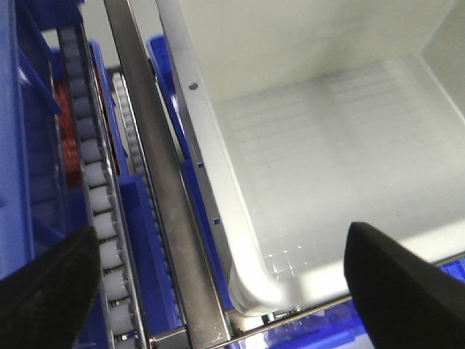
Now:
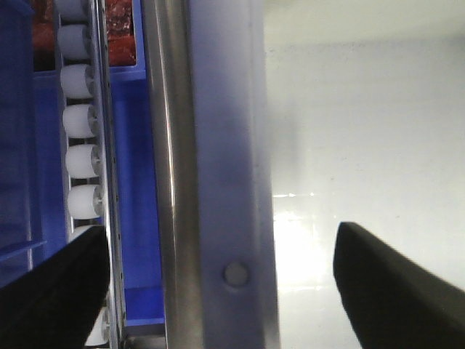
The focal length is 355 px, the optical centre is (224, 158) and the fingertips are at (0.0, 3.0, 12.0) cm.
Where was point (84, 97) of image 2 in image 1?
[101, 183]
